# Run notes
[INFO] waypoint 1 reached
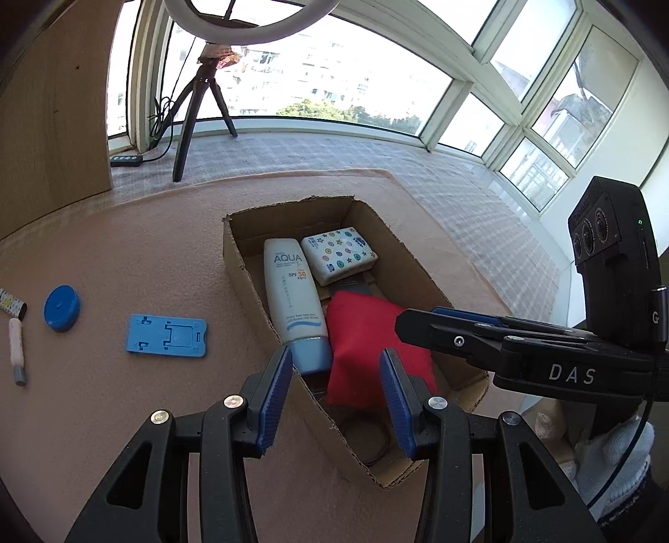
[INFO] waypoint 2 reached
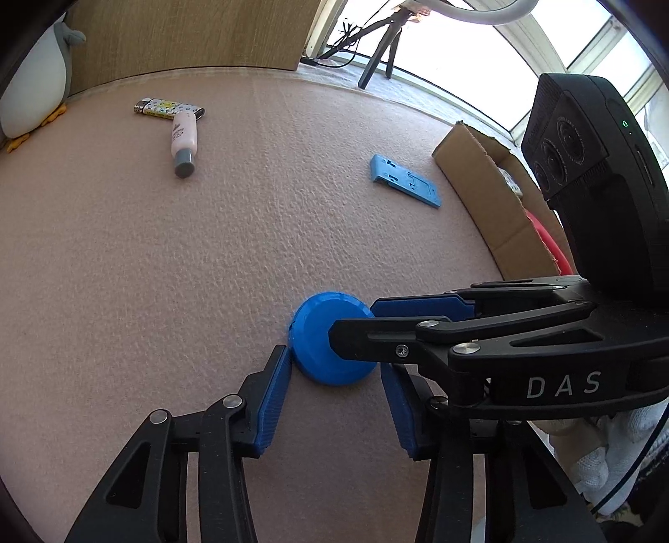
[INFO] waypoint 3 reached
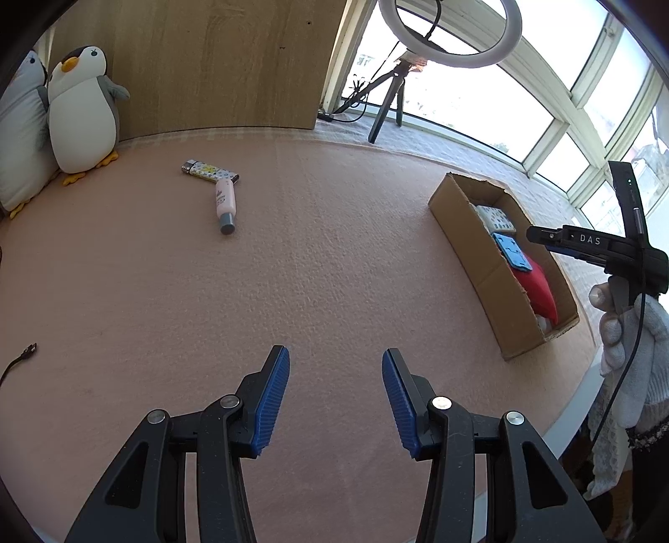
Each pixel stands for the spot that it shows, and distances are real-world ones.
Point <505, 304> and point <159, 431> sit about 307 millimeters from each other.
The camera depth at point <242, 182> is 280 millimeters.
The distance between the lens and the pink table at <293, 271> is 233 millimeters.
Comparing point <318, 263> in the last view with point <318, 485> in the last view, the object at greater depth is point <318, 263> in the last view.
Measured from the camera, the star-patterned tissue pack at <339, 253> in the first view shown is 269 millimeters away.
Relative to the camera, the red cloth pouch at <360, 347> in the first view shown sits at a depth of 191 millimeters.
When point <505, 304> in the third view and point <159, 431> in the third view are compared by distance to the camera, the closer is point <159, 431> in the third view.
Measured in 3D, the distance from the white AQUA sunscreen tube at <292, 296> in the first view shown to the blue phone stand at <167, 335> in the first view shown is 120 millimeters.
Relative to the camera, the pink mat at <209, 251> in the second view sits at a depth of 132 millimeters.
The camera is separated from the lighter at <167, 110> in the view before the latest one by 154 millimeters.
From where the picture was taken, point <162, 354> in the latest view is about 161 millimeters away.
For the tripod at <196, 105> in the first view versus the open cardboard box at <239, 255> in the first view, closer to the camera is the open cardboard box.
